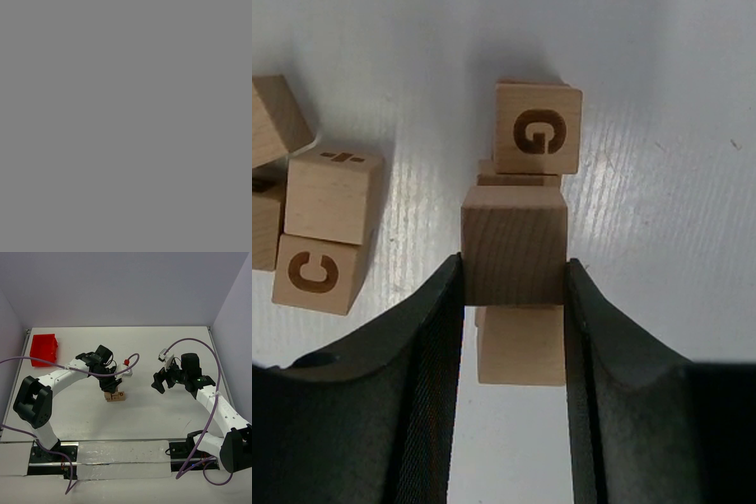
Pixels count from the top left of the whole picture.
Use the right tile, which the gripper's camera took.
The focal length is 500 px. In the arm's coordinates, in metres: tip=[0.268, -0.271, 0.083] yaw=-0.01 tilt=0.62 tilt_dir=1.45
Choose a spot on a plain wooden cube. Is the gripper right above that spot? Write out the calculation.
Plain wooden cube: pixel (514, 232)
Going straight down, the gripper lands at: (515, 266)
Gap right in the picture ≈ 0.000 m
Gap up in the picture ≈ 0.010 m
Picture right, in the arm's axes = (cos(yaw), sin(yaw)) = (cos(-0.01), sin(-0.01)) = (1.000, -0.010)
Picture up, in the arm's axes = (-sin(yaw), cos(yaw)) = (0.010, 1.000)
Move = gap right × picture right + gap up × picture up = 0.000 × (1.000, -0.010) + 0.010 × (0.010, 1.000) = (0.000, 0.010) m
Target = tip + move = (0.268, -0.271) + (0.000, 0.010) = (0.268, -0.261) m
Length of the move = √(0.000² + 0.010²) = 0.010 m
Lined up (within 0.02 m)? 0.010 < 0.02, so yes
